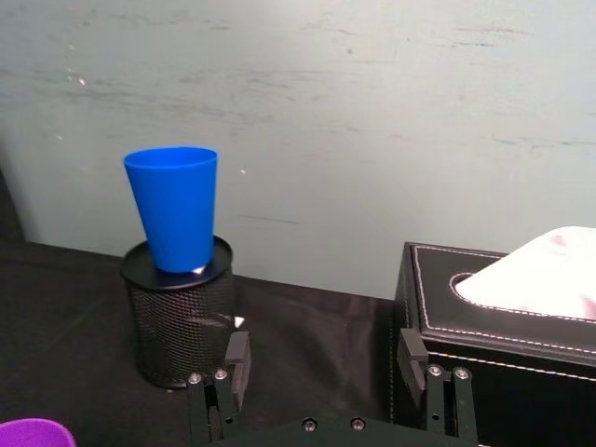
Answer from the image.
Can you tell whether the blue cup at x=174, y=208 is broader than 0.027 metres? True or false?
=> true
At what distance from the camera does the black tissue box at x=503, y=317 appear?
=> 24.0 centimetres
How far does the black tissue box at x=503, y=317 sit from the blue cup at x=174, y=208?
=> 22.8 centimetres
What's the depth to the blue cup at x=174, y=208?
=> 24.0 centimetres
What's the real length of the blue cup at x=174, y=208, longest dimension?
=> 9.5 centimetres
